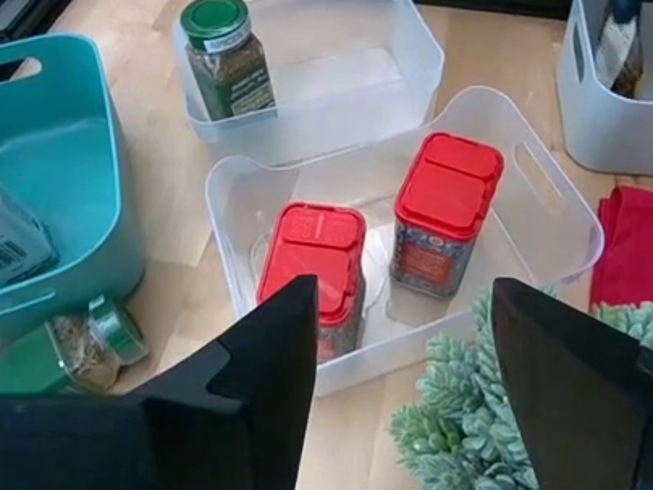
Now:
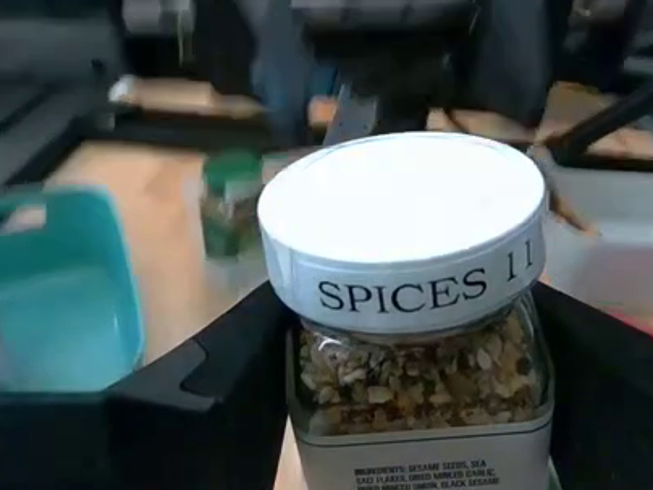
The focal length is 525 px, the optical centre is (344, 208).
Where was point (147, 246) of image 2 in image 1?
[154, 91]
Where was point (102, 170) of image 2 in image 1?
[111, 2]
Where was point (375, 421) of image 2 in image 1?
moved
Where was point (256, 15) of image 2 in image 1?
out of view
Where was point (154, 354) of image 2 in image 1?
[156, 207]
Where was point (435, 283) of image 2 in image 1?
moved
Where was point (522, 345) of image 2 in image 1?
on the gripper
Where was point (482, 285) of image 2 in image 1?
moved
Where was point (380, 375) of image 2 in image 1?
moved
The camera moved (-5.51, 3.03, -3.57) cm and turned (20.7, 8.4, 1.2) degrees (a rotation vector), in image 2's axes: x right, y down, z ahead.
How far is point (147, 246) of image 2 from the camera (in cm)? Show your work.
Same point in image 1: (154, 91)
Lens distortion: small
Without the rotation = (154, 91) rotated by (-20.7, -8.4, -1.2) degrees = (64, 287)
Shift in x = 64 − 147 = -83 px
Pixels from centre = 64 − 344 = -280 px
Depth = (focal length × move right − pixels from centre × move ahead) ÷ shift = (525 × (-5.51) − (-280) × (-3.57)) ÷ (-83) = (-2892.75 − 999.6) ÷ (-83) = -3892.35 ÷ (-83) = 46.9 cm
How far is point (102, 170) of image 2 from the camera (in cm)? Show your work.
Same point in image 1: (111, 2)
Lens distortion: small
Without the rotation = (111, 2) rotated by (-20.7, -8.4, -1.2) degrees = (30, 200)
Shift in x = 30 − 102 = -72 px
Pixels from centre = 30 − 344 = -314 px
Depth = (focal length × move right − pixels from centre × move ahead) ÷ shift = (525 × (-5.51) − (-314) × (-3.57)) ÷ (-72) = (-2892.75 − 1120.98) ÷ (-72) = -4013.73 ÷ (-72) = 55.7 cm
